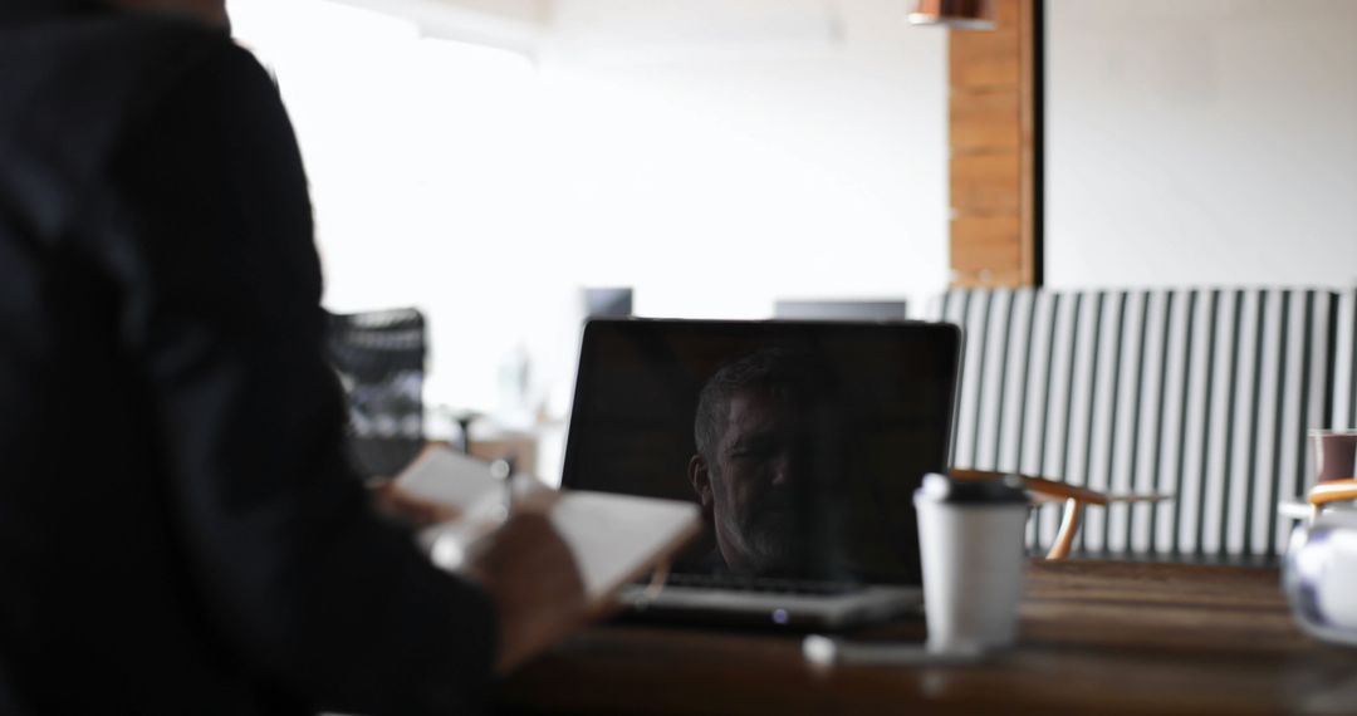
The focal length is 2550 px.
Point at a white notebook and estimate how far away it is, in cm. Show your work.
Position in the image: (573, 515)
Edges: (396, 486), (681, 545)
Span in pixels = √((681 - 396)² + (545 - 486)²) = 291 px
Real span ≈ 20.3 cm
Depth = focal length · real span / span in pixels = 2550 · 20.3 / 291 = 177.9 cm
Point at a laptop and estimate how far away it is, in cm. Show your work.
Position in the image: (770, 457)
Edges: (576, 406), (912, 498)
Span in pixels = √((912 - 576)² + (498 - 406)²) = 348 px
Real span ≈ 31.5 cm
Depth = focal length · real span / span in pixels = 2550 · 31.5 / 348 = 230.8 cm
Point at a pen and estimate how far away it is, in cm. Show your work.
Position in the image: (882, 652)
Edges: (801, 650), (984, 658)
Span in pixels = √((984 - 801)² + (658 - 650)²) = 183 px
Real span ≈ 12.8 cm
Depth = focal length · real span / span in pixels = 2550 · 12.8 / 183 = 178.4 cm
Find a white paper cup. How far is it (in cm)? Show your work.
Position in the image: (970, 567)
Edges: (955, 482), (978, 650)
Span in pixels = √((978 - 955)² + (650 - 482)²) = 170 px
Real span ≈ 12.0 cm
Depth = focal length · real span / span in pixels = 2550 · 12.0 / 170 = 180.0 cm
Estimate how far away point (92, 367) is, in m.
1.554
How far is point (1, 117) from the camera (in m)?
1.577
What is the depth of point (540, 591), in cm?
171.1
